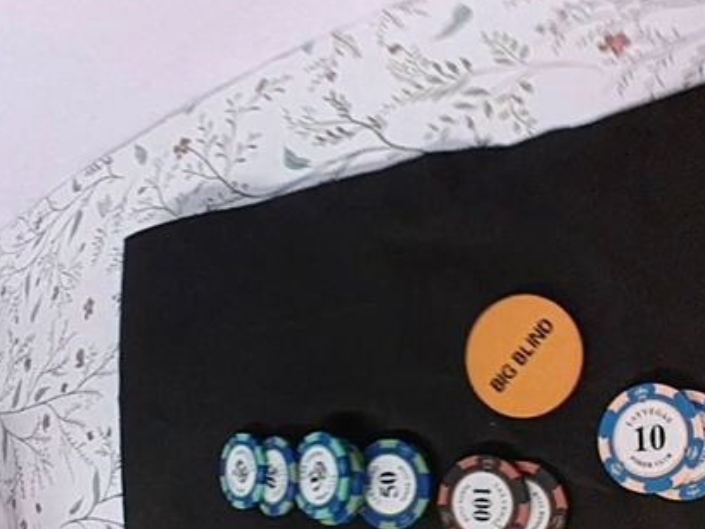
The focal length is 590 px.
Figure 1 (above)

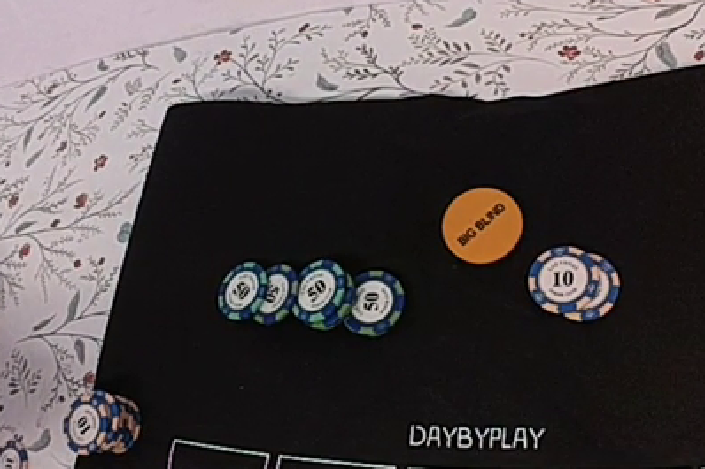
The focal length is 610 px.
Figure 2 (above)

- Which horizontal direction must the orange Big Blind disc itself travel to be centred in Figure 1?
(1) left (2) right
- (1) left
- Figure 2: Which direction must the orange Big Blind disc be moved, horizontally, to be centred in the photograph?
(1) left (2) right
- (1) left
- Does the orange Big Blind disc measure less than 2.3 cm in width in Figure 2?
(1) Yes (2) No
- (2) No
